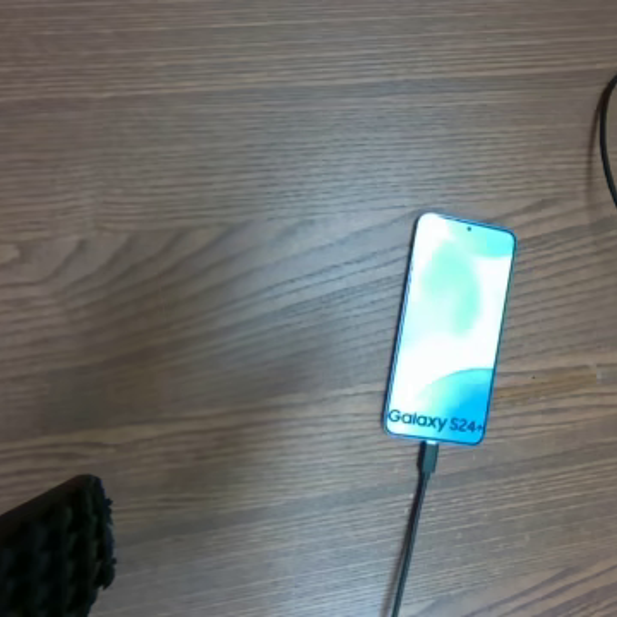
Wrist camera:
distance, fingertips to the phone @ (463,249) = 31.8 centimeters
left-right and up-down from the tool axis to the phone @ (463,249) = 6.1 centimeters right, then 6.4 centimeters down
